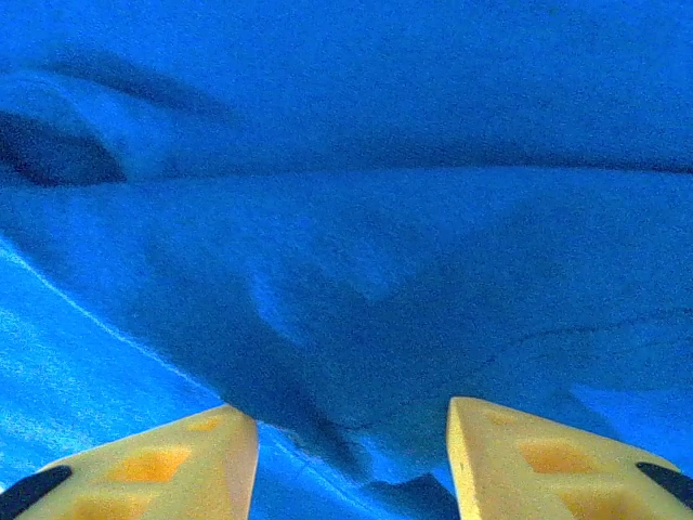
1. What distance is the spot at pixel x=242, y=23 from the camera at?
8.1 cm
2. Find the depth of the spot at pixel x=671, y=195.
8.2 cm
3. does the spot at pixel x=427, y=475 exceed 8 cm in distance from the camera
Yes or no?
yes
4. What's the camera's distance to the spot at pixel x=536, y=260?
8.4 cm
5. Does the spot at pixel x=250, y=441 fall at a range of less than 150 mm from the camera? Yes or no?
yes
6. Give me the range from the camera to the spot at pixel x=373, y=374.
8.5 cm
